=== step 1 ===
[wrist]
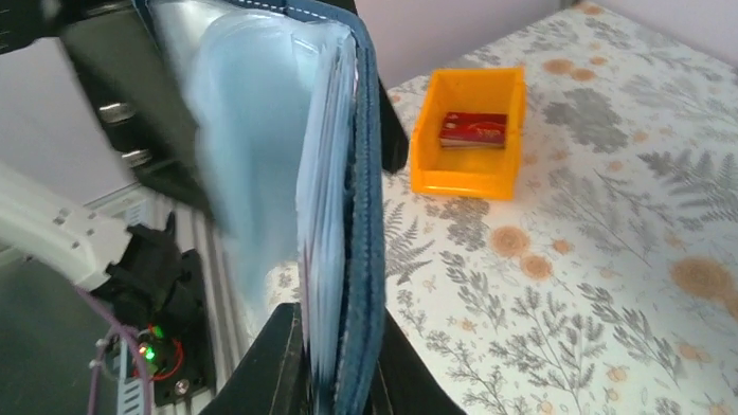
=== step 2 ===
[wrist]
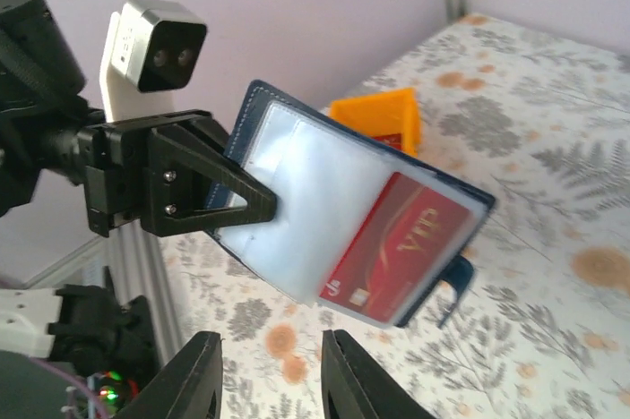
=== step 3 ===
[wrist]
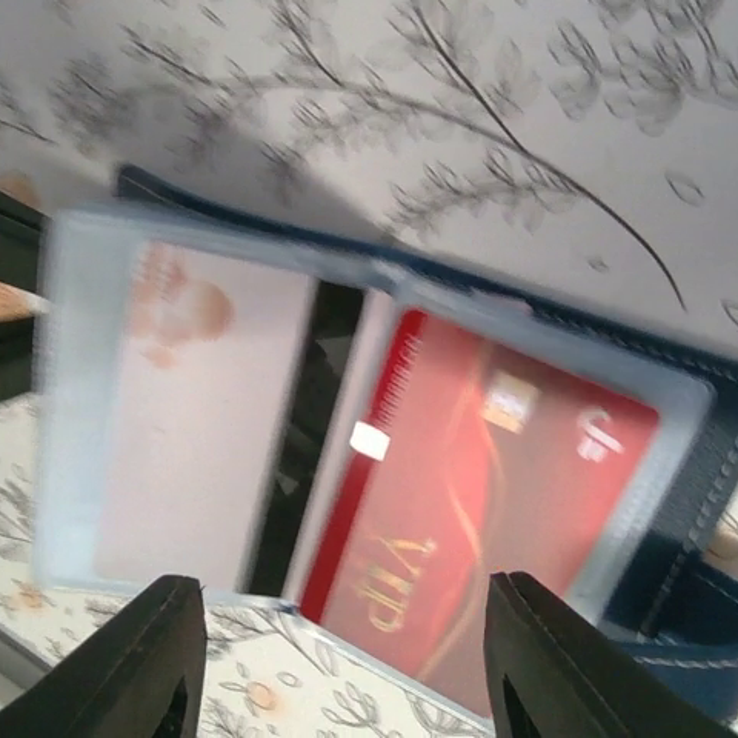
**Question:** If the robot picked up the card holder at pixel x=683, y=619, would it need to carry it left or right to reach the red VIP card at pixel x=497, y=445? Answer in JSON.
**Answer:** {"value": "left"}

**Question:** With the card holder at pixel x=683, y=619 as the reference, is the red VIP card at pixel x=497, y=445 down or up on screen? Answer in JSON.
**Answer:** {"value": "up"}

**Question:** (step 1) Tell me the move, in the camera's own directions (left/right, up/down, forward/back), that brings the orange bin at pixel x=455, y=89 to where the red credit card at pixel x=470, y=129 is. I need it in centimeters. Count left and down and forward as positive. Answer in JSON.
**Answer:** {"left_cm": -1.7, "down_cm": 5.7, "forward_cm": -1.1}

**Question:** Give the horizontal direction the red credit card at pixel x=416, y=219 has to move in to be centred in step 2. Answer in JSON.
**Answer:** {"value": "left"}

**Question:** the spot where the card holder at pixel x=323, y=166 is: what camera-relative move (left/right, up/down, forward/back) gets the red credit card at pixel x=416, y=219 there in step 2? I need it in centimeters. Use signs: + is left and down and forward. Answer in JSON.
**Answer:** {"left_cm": 5.0, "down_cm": -2.8, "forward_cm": -0.8}

